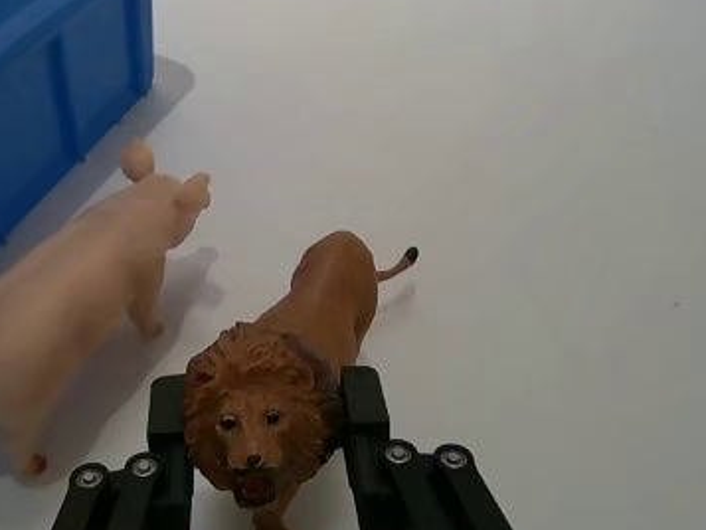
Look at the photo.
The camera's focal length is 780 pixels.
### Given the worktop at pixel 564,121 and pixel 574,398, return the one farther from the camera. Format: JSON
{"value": "worktop at pixel 564,121"}

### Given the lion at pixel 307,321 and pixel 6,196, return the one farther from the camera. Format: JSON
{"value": "pixel 6,196"}

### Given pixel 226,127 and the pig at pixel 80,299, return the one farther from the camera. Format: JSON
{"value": "pixel 226,127"}

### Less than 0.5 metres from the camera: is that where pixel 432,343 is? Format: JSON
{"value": true}

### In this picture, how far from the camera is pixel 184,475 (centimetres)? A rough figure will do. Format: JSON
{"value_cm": 15}

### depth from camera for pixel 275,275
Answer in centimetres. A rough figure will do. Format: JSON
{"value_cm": 26}

